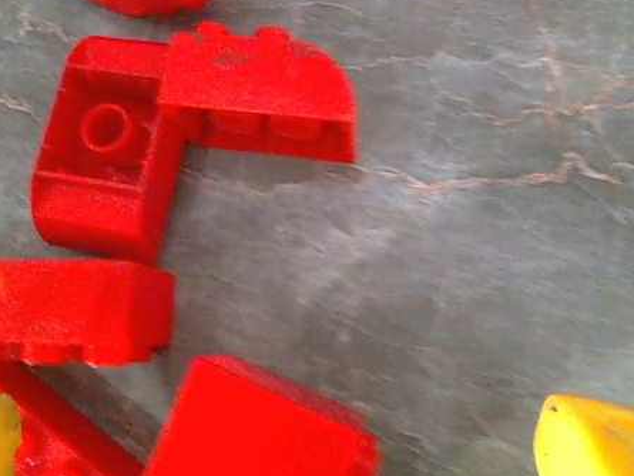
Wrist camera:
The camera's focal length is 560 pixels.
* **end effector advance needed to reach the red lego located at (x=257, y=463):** 0.9 cm
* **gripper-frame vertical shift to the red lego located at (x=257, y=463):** down by 2.1 cm
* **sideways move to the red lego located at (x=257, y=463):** left by 0.4 cm
